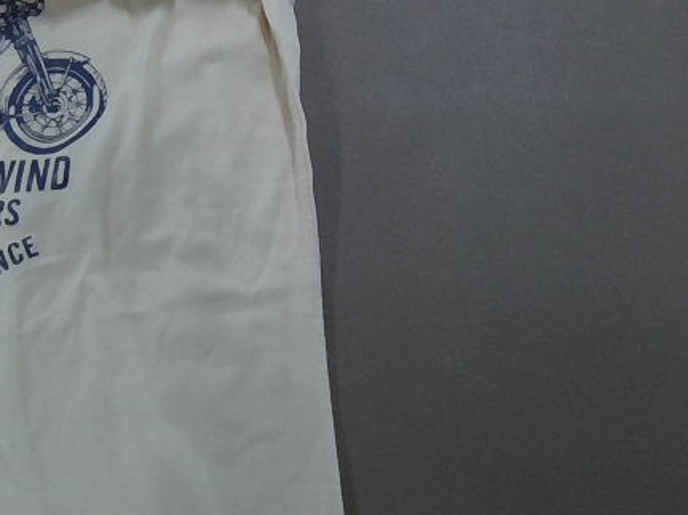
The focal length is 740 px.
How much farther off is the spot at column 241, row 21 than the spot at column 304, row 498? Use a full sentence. The range offset of the spot at column 241, row 21 beyond the spot at column 304, row 498 is 65 mm.
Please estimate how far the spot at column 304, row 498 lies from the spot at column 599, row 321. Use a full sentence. The segment joining the spot at column 304, row 498 and the spot at column 599, row 321 has a length of 139 mm.
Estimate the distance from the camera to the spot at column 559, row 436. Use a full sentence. In camera coordinates, the spot at column 559, row 436 has a depth of 297 mm.
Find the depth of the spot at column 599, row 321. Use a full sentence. The camera sees the spot at column 599, row 321 at a depth of 310 mm.
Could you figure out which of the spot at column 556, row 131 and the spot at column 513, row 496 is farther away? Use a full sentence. Between the spot at column 556, row 131 and the spot at column 513, row 496, the object deeper in the scene is the spot at column 556, row 131.
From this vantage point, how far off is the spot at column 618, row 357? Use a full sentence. The distance from the camera to the spot at column 618, row 357 is 306 mm.
